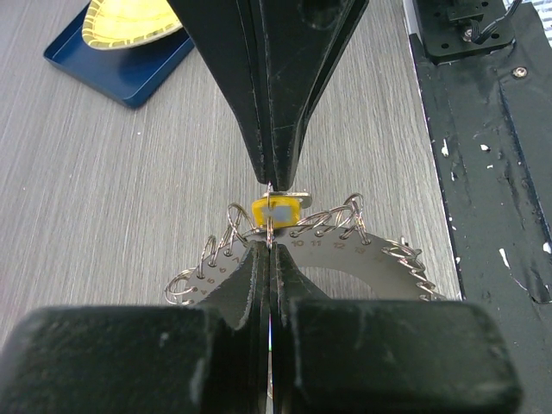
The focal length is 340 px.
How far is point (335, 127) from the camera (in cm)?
30.7
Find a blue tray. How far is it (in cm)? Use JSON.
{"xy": [127, 75], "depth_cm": 40.5}
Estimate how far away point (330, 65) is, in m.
0.123
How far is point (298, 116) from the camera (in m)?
0.098
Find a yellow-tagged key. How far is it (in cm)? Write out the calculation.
Position in the image: (285, 210)
Opposite edges: (253, 212), (299, 212)
Size in pixels = 299 - 253 = 46 px
Physical size ≈ 2.1 cm
Depth = focal length * physical size / size in pixels = 340 * 2.1 / 46 = 15.5 cm
